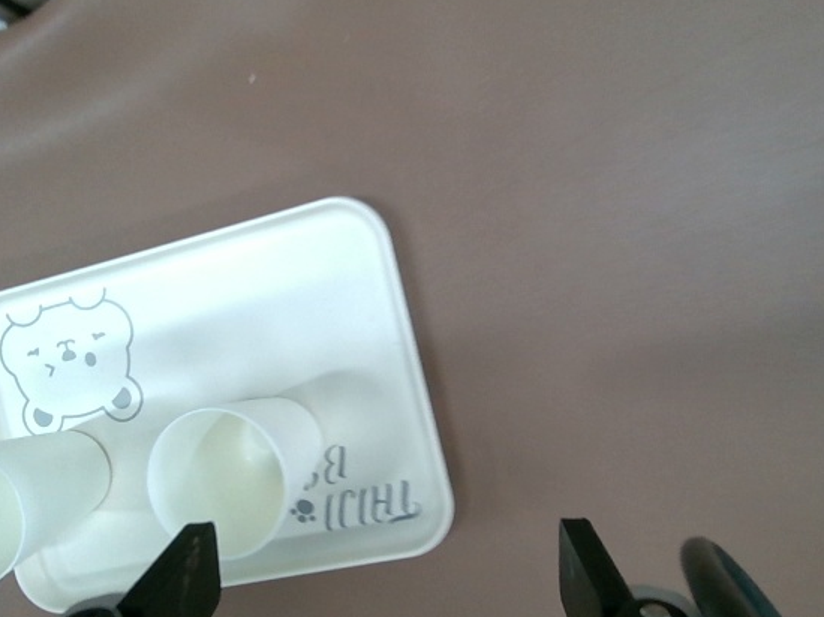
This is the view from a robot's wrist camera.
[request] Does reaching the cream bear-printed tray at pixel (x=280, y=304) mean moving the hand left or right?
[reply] left
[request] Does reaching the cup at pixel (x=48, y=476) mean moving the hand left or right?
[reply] left
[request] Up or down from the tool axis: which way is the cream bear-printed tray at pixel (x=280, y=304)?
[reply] up
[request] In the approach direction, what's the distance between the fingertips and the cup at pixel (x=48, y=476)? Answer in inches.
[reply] 6.3 inches
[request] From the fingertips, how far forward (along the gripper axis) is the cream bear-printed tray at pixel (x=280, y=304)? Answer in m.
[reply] 0.206 meters
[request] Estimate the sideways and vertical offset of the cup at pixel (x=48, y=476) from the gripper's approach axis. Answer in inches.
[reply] 8.0 inches to the left / 1.9 inches down
